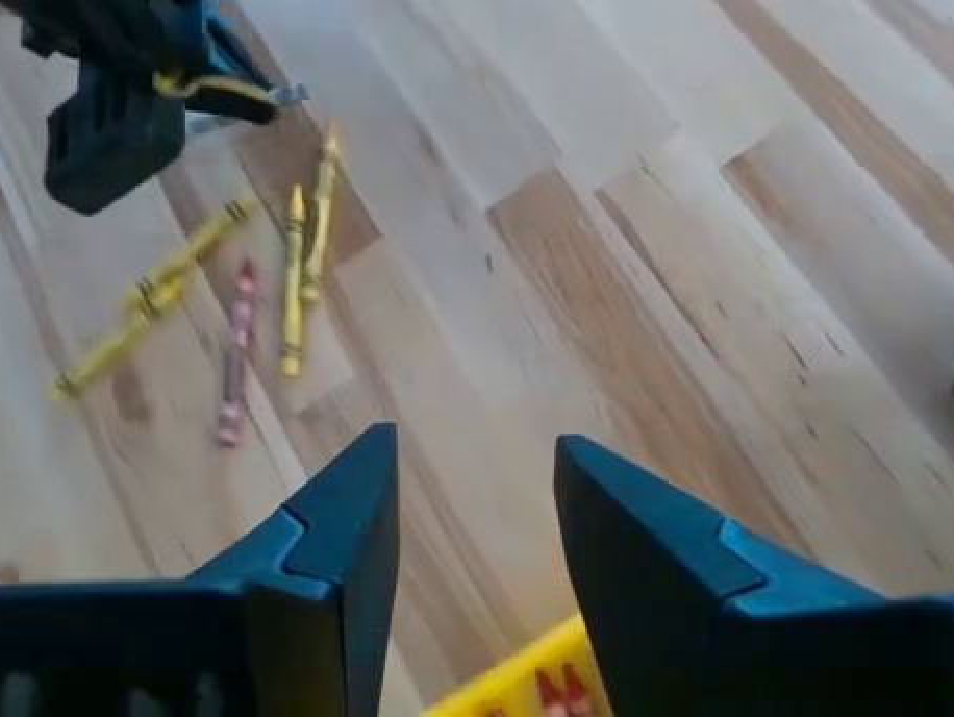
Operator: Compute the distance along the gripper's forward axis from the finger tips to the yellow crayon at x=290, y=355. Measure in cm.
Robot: 19.8 cm
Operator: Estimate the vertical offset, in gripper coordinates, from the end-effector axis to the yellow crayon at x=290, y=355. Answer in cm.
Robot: Down 6.1 cm
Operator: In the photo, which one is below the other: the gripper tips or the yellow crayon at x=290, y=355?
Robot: The gripper tips
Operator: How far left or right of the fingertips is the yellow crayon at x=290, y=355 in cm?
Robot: Left 7.6 cm
